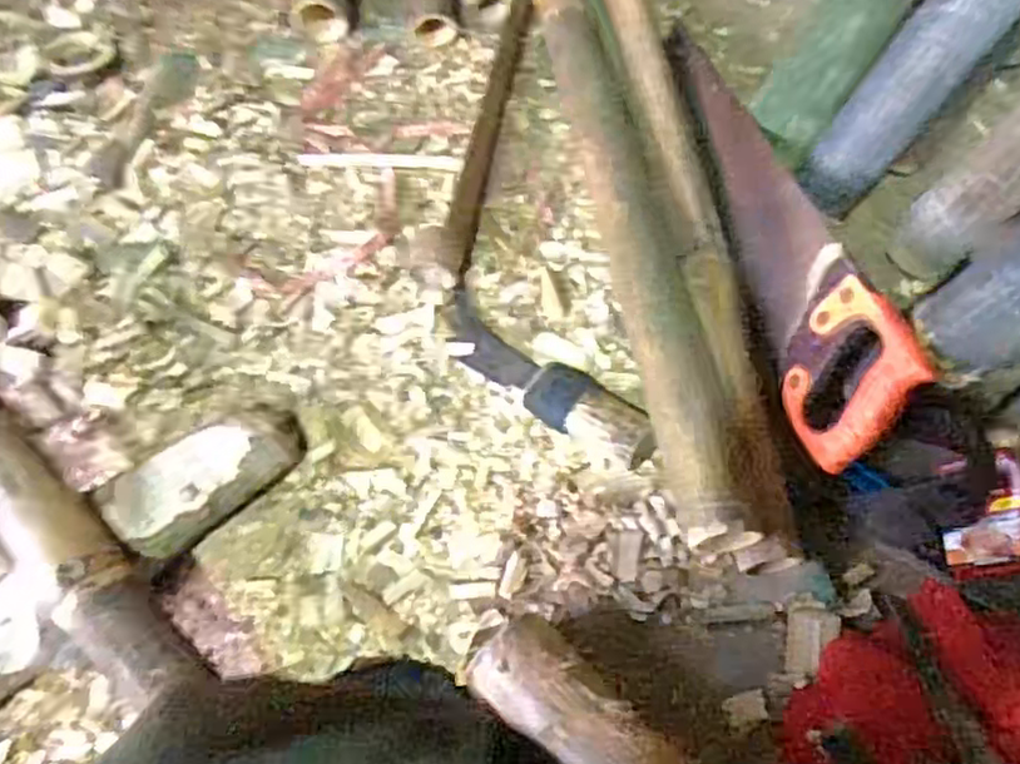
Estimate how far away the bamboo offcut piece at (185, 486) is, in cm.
65.1
